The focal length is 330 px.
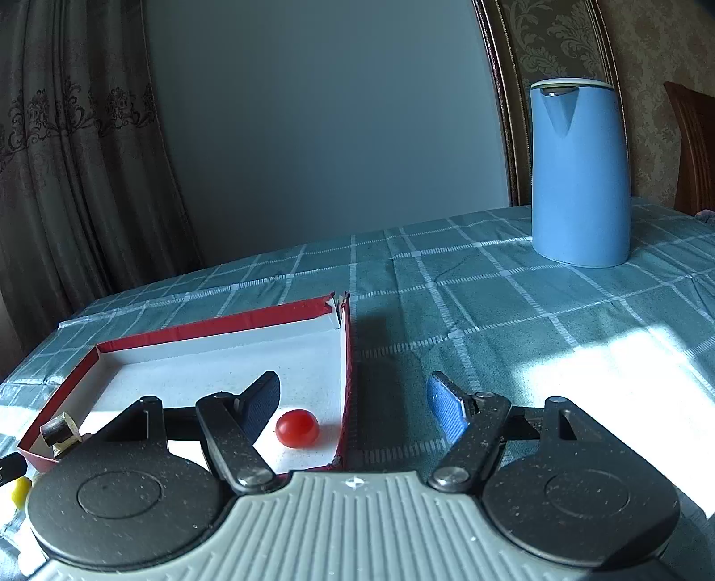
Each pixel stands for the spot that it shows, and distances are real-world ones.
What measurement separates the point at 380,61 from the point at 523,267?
0.850m

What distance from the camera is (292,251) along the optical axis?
607mm

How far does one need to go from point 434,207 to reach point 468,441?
1038 mm

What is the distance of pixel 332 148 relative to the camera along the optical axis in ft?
3.355

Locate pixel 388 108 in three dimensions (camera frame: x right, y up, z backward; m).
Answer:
(0.107, 0.585, -0.915)

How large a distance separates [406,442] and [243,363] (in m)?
0.180

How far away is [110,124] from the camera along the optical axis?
88.7 centimetres

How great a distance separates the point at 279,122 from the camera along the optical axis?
1.019 metres

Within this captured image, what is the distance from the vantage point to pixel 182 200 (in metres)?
1.240

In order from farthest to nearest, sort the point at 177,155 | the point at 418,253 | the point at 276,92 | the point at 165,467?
the point at 177,155 > the point at 276,92 > the point at 418,253 > the point at 165,467

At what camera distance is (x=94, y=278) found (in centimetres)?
82.5

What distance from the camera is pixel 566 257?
356mm

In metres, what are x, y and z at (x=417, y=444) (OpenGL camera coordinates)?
(0.039, -0.090, -0.189)

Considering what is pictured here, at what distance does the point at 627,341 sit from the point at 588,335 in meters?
0.038

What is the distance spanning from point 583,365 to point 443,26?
1024mm

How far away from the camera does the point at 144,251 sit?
3.613 feet

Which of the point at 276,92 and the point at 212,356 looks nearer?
the point at 212,356

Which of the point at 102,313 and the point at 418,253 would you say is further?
the point at 102,313

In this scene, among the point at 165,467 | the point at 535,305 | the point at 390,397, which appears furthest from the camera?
the point at 535,305

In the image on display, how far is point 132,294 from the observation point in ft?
1.986

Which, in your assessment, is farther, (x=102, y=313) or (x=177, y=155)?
(x=177, y=155)

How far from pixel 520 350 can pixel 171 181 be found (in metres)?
1.402

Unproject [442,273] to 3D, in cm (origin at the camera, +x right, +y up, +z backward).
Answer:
(10.7, 3.0, -39.5)
